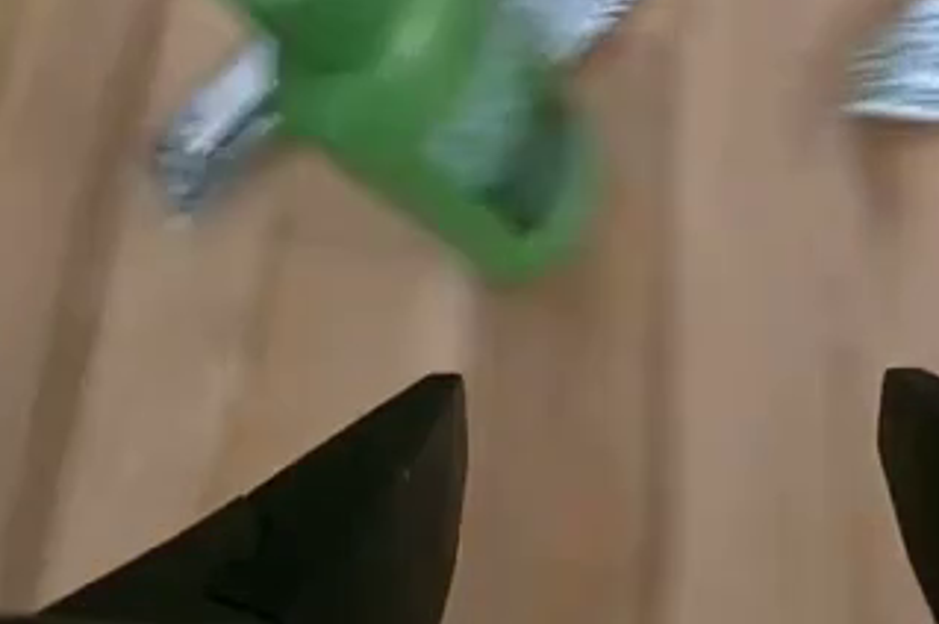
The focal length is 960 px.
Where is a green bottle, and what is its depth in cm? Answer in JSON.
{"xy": [419, 92], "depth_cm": 12.4}
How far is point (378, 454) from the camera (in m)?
0.081
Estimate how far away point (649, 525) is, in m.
0.175
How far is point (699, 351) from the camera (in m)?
0.182
